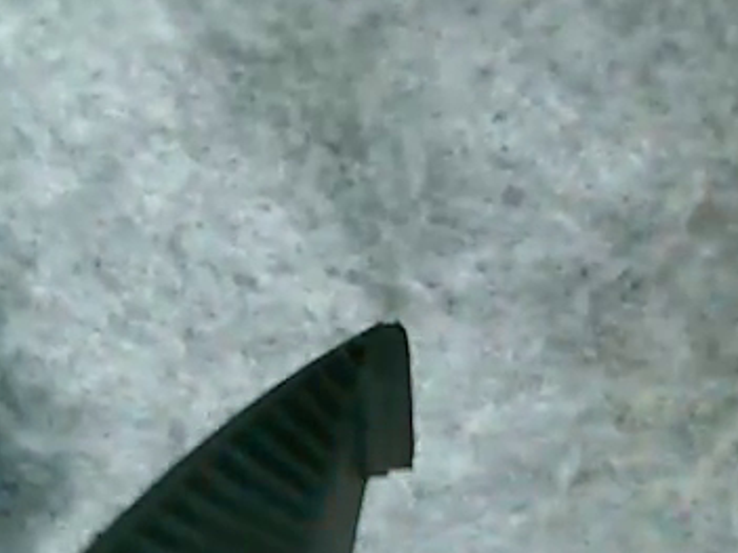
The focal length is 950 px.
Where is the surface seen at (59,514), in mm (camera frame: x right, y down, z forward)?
(-50, 39, 167)

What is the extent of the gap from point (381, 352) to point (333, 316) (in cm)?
2.2

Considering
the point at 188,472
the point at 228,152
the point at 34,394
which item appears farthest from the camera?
the point at 34,394

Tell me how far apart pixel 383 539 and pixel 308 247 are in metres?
0.061

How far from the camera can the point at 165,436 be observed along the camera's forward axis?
0.510 ft

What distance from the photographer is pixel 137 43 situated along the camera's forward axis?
0.385 ft

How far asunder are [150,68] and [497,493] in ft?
0.290

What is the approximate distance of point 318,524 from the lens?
0.316 ft

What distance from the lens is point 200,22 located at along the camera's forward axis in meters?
0.115

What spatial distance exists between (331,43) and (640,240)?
0.166 feet

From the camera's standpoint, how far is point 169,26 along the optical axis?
0.116 metres

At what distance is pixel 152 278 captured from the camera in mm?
138

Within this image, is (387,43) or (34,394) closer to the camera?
(387,43)

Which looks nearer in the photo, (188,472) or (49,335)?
(188,472)

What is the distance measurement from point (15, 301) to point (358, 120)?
0.186 feet

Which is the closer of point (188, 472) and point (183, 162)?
point (188, 472)

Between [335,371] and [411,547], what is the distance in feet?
0.207

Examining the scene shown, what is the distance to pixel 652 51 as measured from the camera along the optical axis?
0.113 metres

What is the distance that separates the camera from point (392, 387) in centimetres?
11.9

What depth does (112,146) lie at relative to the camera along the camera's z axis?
0.413ft

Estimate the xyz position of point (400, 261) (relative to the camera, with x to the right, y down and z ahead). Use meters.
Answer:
(0.004, -0.002, 0.134)

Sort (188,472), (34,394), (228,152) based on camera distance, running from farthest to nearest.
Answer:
(34,394), (228,152), (188,472)

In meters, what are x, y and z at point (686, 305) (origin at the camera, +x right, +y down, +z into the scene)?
(0.046, 0.004, 0.136)
